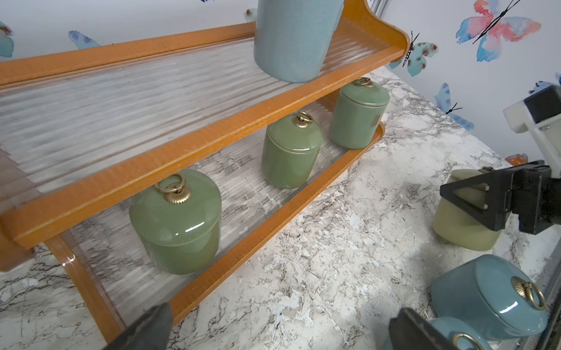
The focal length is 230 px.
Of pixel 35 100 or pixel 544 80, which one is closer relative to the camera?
pixel 35 100

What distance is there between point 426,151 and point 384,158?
0.115m

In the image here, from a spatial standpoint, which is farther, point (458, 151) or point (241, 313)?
point (458, 151)

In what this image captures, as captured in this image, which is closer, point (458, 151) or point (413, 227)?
point (413, 227)

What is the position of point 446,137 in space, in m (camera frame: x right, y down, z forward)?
(0.385, -0.081, 0.547)

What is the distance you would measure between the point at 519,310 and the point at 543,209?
4.09 inches

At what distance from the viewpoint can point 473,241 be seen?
322 millimetres

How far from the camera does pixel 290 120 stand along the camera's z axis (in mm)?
287

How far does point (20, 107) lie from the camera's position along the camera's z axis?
0.159 metres

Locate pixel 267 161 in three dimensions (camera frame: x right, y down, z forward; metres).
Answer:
(-0.017, -0.016, 0.310)

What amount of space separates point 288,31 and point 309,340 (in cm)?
28.4

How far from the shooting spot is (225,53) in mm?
254

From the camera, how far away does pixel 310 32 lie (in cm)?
21.3

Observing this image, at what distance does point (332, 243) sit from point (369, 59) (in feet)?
0.766

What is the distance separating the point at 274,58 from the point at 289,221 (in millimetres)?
177

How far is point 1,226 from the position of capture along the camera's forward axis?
102mm

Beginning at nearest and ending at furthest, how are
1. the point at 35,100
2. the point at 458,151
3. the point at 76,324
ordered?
the point at 35,100, the point at 76,324, the point at 458,151

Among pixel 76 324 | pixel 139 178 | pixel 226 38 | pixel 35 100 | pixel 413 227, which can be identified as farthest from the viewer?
pixel 413 227

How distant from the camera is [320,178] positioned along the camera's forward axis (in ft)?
1.160

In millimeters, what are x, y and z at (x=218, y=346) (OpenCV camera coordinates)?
(-60, 155, 220)

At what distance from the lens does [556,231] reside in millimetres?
429

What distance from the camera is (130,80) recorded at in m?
0.198

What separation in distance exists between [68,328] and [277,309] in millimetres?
194
